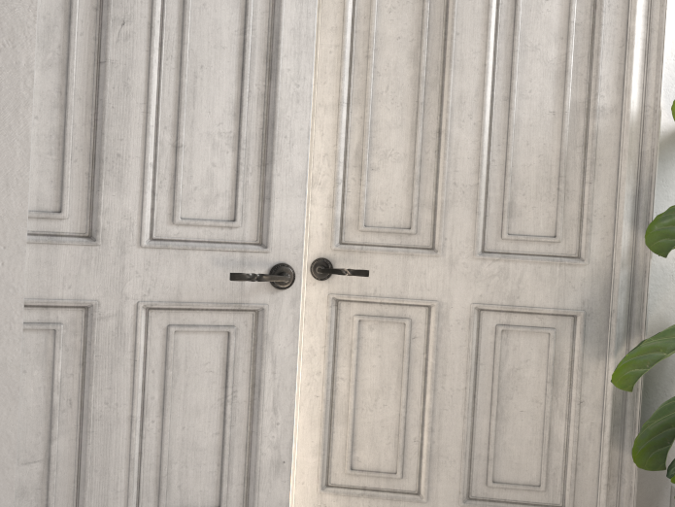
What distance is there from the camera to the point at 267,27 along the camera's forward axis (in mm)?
2534

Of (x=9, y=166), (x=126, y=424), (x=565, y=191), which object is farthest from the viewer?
(x=565, y=191)

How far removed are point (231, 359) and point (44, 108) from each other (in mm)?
893

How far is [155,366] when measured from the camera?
250cm

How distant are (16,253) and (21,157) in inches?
10.3

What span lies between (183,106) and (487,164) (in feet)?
3.54

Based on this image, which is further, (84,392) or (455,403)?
(455,403)

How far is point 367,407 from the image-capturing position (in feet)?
9.93

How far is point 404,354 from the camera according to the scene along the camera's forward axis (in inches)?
118

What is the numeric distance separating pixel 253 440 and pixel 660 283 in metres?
1.47

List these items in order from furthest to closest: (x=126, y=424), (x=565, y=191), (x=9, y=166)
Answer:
(x=565, y=191) > (x=126, y=424) > (x=9, y=166)

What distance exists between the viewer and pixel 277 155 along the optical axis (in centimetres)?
255

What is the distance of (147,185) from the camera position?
7.98 feet

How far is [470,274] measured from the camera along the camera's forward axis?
2.95 metres

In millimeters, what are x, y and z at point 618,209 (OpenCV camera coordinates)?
(937, -148, 2885)

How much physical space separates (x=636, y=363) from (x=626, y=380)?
6 centimetres

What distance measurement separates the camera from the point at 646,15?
2867mm

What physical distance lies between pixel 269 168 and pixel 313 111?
54cm

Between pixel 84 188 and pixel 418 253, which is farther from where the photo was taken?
pixel 418 253

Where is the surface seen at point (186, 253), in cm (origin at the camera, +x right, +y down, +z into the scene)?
(-43, 0, 248)

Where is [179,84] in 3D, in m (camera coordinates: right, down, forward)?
(-0.46, -0.49, 2.47)

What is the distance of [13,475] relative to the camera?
2360mm

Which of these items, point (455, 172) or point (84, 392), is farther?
point (455, 172)
